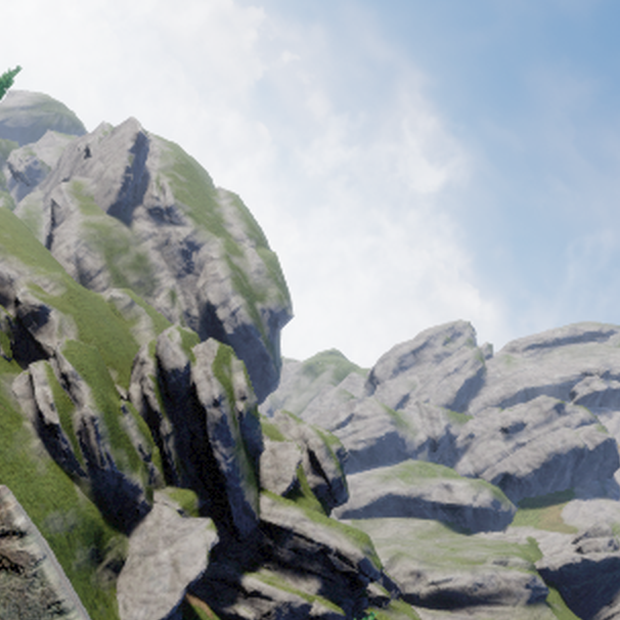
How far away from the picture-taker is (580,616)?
83.2 metres

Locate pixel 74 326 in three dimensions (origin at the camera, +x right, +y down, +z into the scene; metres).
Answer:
(-22.17, 1.49, 59.14)

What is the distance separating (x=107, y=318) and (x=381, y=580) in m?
37.7

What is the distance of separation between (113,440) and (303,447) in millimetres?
23177

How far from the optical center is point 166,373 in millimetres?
57148

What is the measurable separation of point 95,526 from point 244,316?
35.9 metres

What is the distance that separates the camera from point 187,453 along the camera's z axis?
57.7m

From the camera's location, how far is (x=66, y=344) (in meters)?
52.9

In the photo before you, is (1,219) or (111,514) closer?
(111,514)

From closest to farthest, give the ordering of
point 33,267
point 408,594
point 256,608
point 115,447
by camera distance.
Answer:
1. point 115,447
2. point 256,608
3. point 33,267
4. point 408,594

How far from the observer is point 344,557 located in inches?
2249

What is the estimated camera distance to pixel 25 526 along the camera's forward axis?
336 cm

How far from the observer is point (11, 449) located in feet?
146

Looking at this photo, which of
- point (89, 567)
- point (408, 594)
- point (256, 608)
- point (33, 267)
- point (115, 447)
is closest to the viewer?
point (89, 567)

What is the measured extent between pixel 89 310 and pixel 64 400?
571 inches

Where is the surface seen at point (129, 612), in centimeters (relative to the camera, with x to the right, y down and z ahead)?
(-1314, 2153, 4701)

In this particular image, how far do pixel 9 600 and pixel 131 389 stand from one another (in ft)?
186

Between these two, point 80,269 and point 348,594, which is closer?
point 348,594

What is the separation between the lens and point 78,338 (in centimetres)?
5880

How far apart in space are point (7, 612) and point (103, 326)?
6252cm

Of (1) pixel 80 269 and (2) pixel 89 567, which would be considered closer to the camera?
(2) pixel 89 567

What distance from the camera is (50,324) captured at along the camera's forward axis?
5777 centimetres

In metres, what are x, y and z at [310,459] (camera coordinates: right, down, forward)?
(-0.47, 15.02, 67.84)
